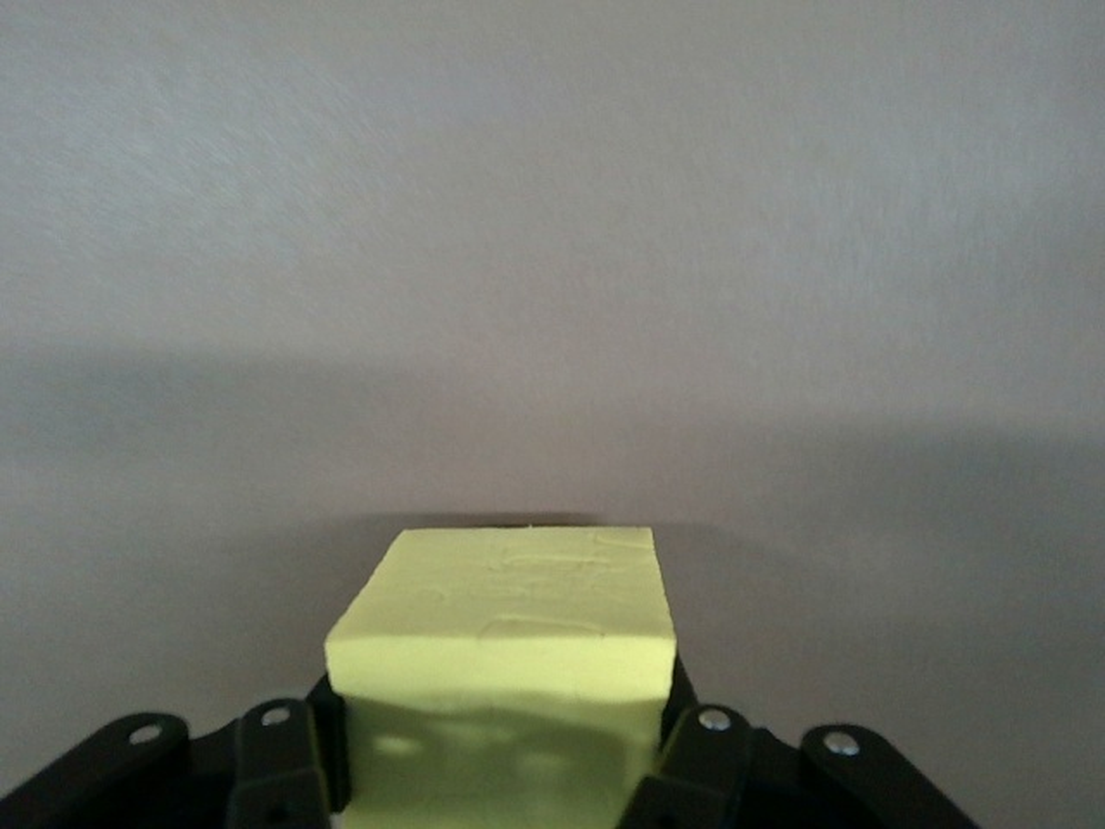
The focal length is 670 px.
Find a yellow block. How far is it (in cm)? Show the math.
Position in the image: (501, 660)
Edge pixels: (330, 677), (670, 677)
Size in the image = 670 - 330 = 340 px
True size ≈ 6.1 cm
Depth = focal length * true size / size in the image = 670 * 6.1 / 340 = 12.0 cm
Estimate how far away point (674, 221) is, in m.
0.185
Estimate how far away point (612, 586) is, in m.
0.136
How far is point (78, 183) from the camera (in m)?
0.185
